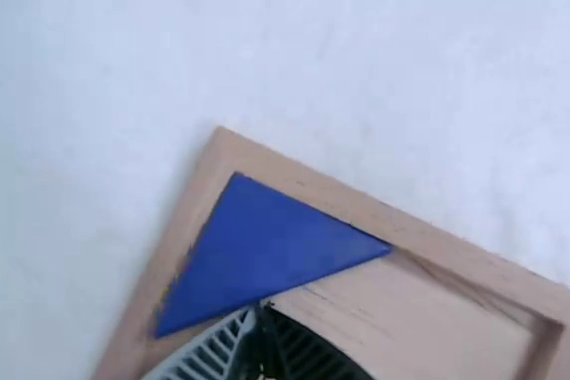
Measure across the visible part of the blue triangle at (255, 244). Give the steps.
Physical size ≈ 3.5 cm
Edges: (231, 177), (274, 294)
Size in pixels = sqrt((274 - 231)^2 + (294 - 177)^2) = 125 px
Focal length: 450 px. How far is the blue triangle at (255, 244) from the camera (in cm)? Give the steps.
Depth = focal length * physical size / size in pixels = 450 * 3.5 / 125 = 12.6 cm
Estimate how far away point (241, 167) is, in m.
0.127
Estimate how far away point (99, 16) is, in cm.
12.7
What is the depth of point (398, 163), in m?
0.131
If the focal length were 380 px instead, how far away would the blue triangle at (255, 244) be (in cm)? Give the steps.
Depth = focal length * physical size / size in pixels = 380 * 3.5 / 125 = 10.6 cm
